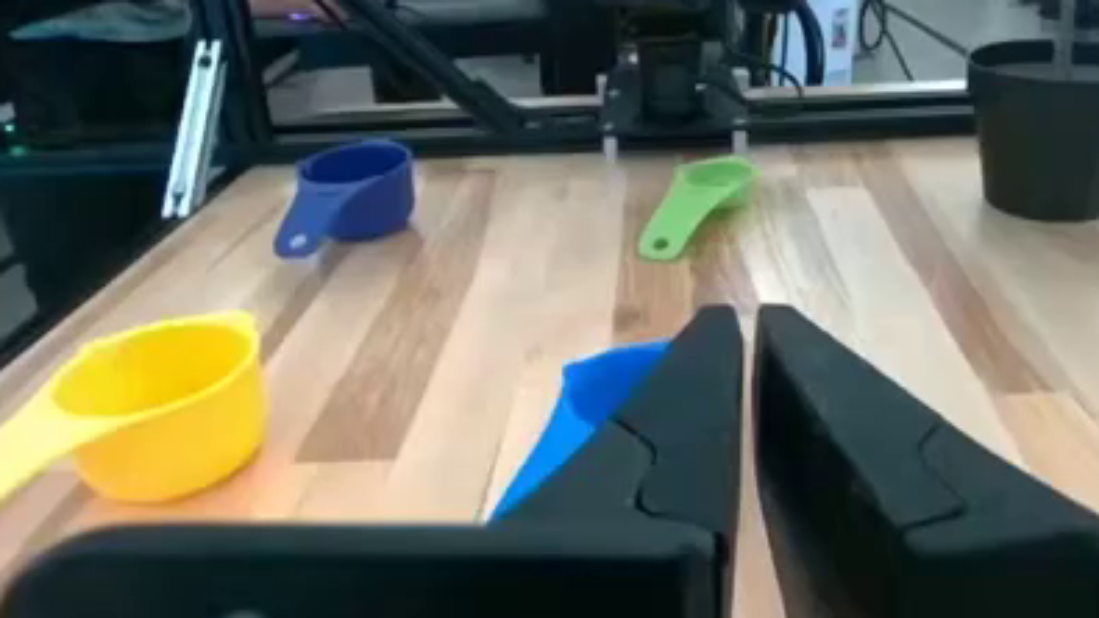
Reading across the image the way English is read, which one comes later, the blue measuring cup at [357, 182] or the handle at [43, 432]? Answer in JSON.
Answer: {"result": "the blue measuring cup"}
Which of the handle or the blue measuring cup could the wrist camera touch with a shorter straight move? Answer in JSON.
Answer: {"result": "the handle"}
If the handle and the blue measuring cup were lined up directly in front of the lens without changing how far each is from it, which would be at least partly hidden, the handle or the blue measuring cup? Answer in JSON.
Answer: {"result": "the blue measuring cup"}
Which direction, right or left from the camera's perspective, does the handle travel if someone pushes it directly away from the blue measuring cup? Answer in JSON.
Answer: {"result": "left"}
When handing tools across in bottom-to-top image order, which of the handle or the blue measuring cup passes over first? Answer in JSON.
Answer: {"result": "the handle"}
